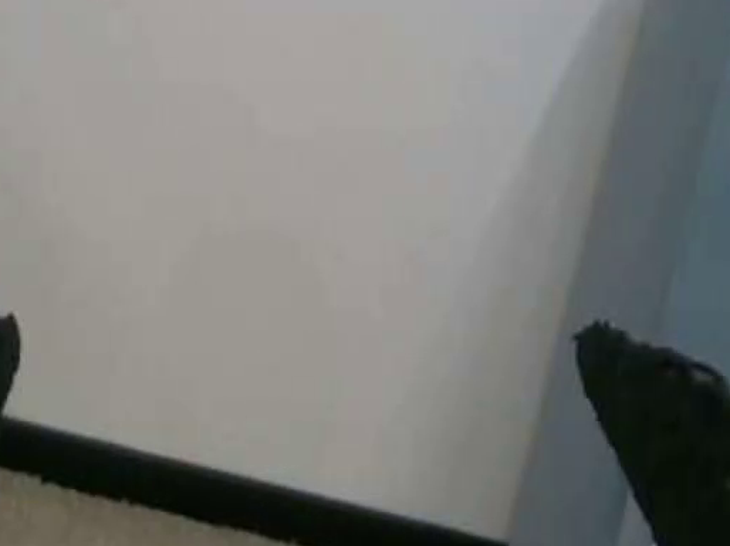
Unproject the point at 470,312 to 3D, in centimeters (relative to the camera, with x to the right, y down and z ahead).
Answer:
(10.5, 3.2, 74.0)

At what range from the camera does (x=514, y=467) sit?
778 mm

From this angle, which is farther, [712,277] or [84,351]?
[84,351]

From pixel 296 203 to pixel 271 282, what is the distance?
2.63 inches

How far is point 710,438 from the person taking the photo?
10.5 cm

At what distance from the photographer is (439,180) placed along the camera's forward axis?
71.1 cm

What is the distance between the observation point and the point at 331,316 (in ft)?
2.381

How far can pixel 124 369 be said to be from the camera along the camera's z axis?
0.710m

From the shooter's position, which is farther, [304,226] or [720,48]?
[304,226]

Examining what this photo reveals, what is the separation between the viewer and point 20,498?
0.680 metres

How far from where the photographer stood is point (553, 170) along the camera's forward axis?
720mm

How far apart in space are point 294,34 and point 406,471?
366 mm

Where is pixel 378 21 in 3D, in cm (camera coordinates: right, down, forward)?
(0.9, -17.7, 67.7)

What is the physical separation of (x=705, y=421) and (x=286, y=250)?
0.617 meters

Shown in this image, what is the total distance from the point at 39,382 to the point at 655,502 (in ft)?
2.334

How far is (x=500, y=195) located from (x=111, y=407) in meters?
0.438

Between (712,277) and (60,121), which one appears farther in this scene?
(60,121)

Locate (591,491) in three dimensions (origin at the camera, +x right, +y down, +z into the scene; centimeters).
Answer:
(18.3, 13.7, 60.0)

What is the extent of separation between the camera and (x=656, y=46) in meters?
0.650

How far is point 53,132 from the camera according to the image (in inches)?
25.92

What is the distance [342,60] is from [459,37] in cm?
10.9
